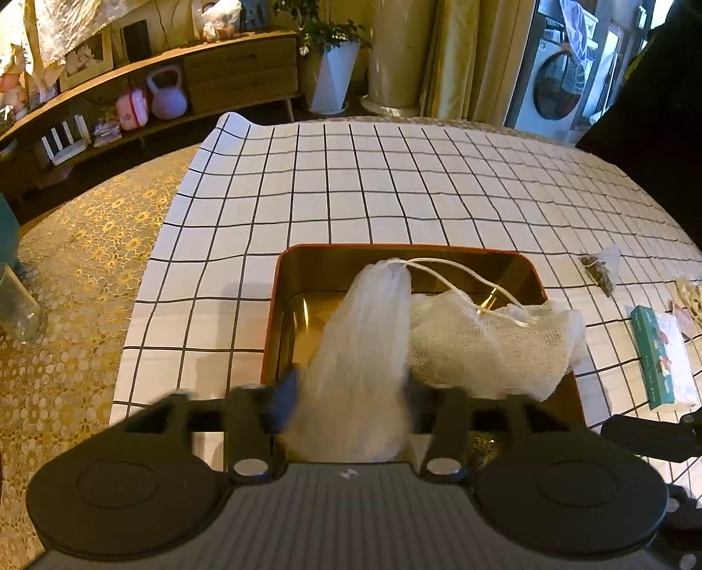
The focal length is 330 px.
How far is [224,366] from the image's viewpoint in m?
0.22

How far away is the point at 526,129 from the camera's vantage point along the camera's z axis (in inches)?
58.25

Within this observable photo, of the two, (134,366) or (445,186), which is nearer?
(134,366)

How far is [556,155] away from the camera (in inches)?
18.22

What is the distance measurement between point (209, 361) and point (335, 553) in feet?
0.67

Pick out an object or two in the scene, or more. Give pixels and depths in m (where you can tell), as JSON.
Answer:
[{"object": "teal tissue pack", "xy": [663, 355]}, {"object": "white gauze cloth", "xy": [492, 347]}, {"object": "red tin", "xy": [439, 254], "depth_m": 0.219}, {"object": "small tea sachet", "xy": [601, 268], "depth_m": 0.293}, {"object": "white mesh drawstring bag", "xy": [364, 351]}]

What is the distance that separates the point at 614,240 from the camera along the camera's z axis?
13.24 inches

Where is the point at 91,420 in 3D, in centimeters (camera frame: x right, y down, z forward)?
(-19.9, 10.0, 18.2)

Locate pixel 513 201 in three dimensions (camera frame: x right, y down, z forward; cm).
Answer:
(20.4, -11.2, 35.8)

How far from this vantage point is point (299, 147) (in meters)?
0.40

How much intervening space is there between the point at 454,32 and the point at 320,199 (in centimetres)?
134.9

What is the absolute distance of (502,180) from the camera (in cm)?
38.5

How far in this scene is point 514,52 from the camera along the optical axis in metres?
1.05

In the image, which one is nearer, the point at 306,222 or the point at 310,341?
the point at 310,341

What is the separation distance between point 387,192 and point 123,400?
32.1 centimetres

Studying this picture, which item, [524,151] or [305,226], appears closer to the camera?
[305,226]

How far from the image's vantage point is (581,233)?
0.33 meters

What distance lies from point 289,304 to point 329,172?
0.20 meters
